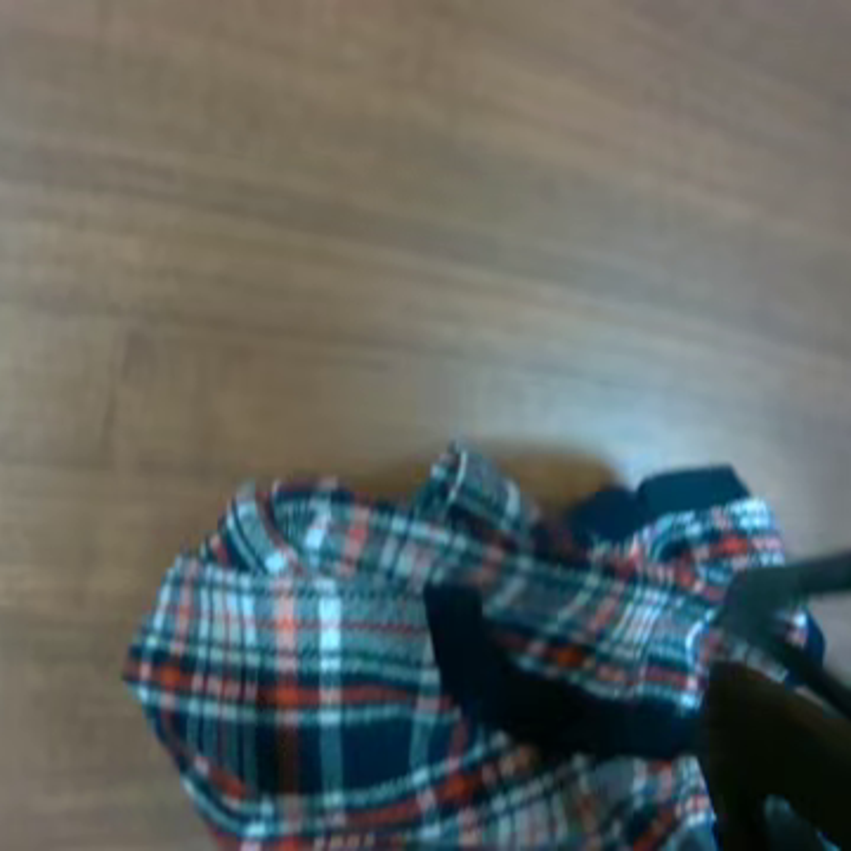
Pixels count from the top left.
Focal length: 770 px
In the tool frame, what is the left/right and up/down move toward the plaid at <334, 757>?
right 0.1 inches, down 6.2 inches

Please estimate how far the plaid at <334, 757> lies ahead of the gripper tips along its pointing axis.
about 5.0 inches

